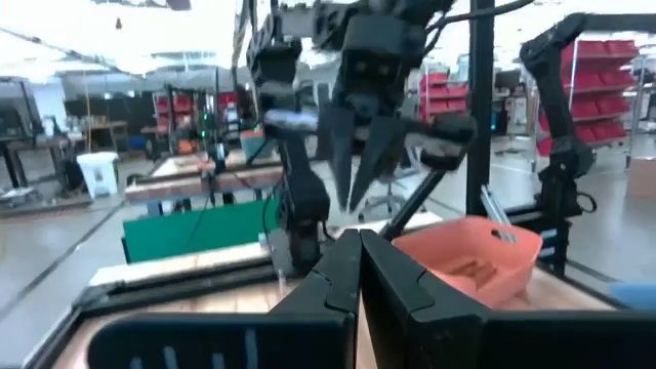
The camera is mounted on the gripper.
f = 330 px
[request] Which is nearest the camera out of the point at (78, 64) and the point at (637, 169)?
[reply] point at (637, 169)
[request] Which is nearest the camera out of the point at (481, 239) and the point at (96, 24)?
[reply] point at (481, 239)
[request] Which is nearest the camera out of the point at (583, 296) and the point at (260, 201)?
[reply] point at (583, 296)
